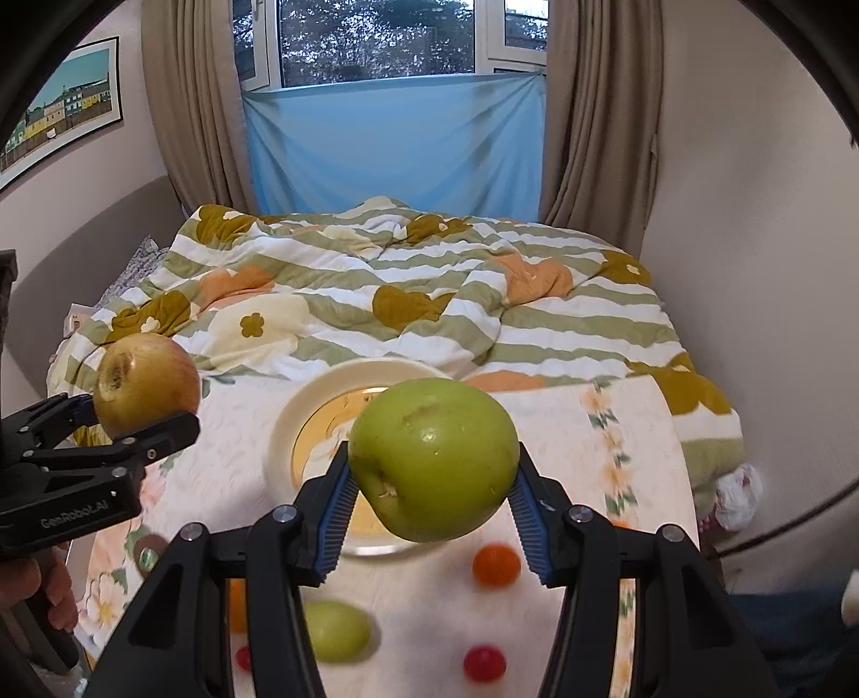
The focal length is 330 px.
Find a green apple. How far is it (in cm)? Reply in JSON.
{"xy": [434, 449], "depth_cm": 8.6}
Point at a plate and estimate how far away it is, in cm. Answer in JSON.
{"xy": [317, 417], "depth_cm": 32.5}
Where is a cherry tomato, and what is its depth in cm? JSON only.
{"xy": [496, 565], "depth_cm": 20.5}
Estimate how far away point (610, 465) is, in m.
0.28
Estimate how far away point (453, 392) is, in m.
0.10
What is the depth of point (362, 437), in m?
0.09
